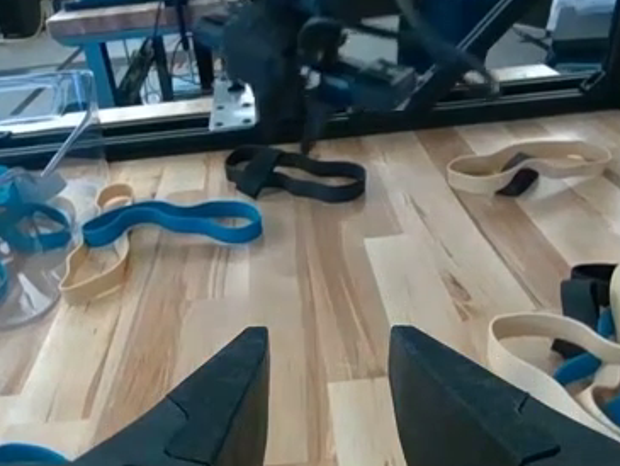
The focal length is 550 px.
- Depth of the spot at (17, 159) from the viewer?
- 57.7 centimeters
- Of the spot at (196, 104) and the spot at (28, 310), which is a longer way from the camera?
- the spot at (196, 104)
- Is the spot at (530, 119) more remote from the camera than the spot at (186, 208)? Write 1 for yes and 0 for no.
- 1
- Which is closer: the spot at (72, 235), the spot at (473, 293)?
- the spot at (473, 293)
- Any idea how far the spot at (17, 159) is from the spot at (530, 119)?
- 55.1 centimeters
